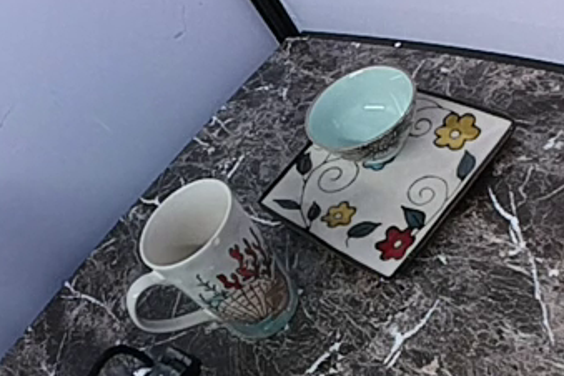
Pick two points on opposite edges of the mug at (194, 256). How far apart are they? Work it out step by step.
Physical size ≈ 11.7 cm
Edge pixels: (140, 253), (276, 262)
Size in the image = √((276 - 140)² + (262 - 253)²) = 136 px
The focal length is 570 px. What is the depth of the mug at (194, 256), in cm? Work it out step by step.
Depth = focal length · physical size / size in the image = 570 · 11.7 / 136 = 49.0 cm
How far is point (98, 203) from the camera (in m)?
0.83
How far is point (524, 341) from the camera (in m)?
0.39
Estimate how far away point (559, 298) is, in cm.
39.1
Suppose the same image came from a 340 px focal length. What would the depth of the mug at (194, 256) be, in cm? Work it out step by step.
Depth = focal length · physical size / size in the image = 340 · 11.7 / 136 = 29.2 cm
